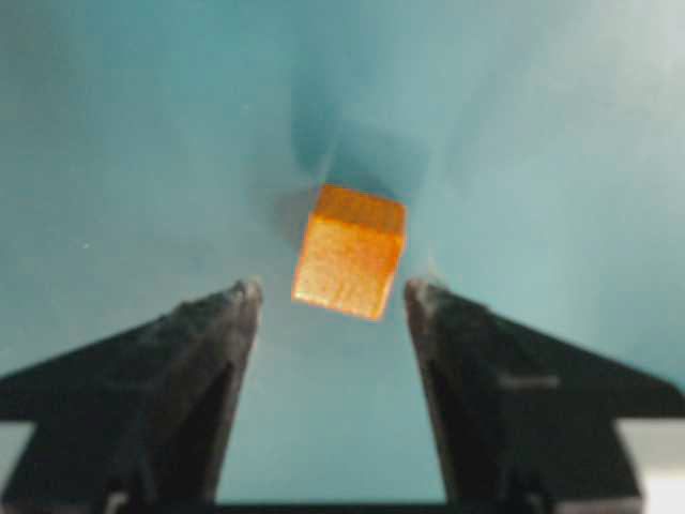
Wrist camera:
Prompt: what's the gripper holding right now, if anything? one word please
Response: nothing

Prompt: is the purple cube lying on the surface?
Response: there's a cube on the surface, but it's orange, not purple.

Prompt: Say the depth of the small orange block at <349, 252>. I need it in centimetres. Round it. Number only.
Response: 18

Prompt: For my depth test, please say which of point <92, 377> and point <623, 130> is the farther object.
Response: point <623, 130>

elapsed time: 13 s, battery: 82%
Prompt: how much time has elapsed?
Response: 13 seconds

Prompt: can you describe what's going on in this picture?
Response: a small orange block sits on a smooth blue-green surface, with faint shadows around it. two dark gripper fingers reach in from the bottom left and bottom right, one on either side near the block. the image is a bit blurry.

